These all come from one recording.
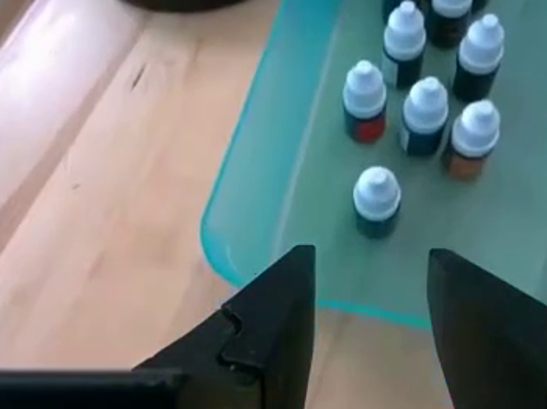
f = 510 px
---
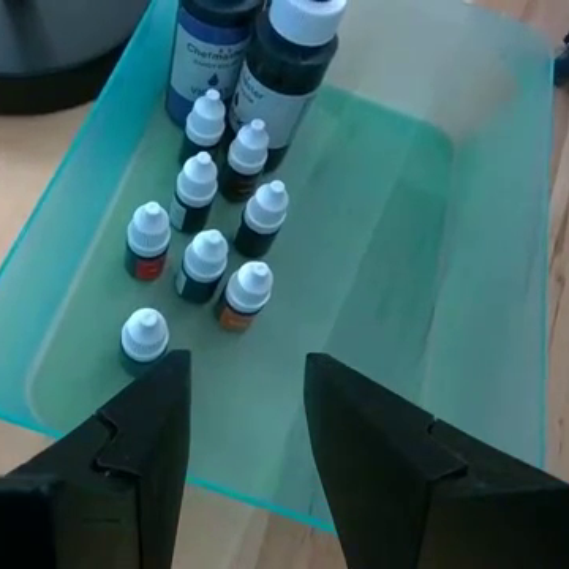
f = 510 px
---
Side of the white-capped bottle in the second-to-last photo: right.
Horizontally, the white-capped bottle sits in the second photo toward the left.
